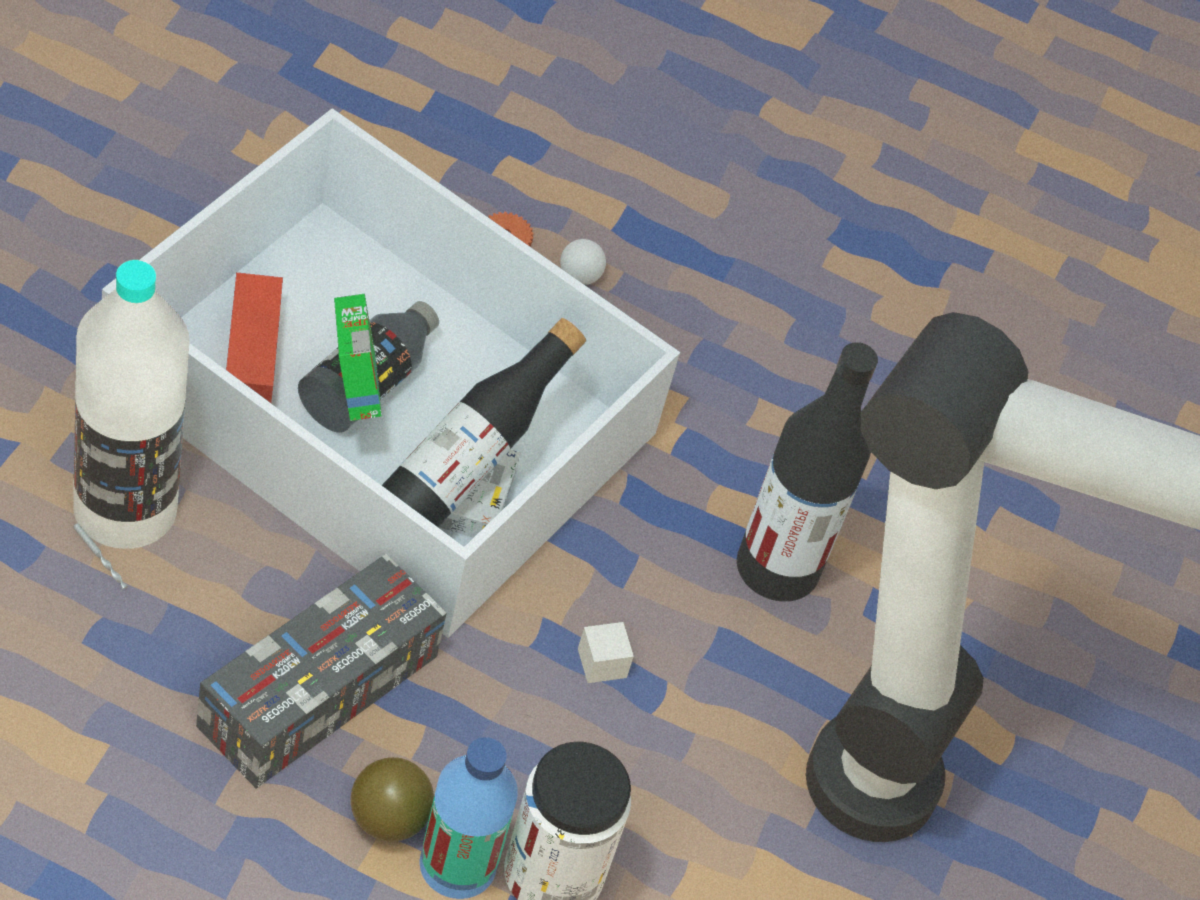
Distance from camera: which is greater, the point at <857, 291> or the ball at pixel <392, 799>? The point at <857, 291>
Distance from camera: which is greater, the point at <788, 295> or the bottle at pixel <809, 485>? The point at <788, 295>
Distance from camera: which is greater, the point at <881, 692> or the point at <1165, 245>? The point at <1165, 245>
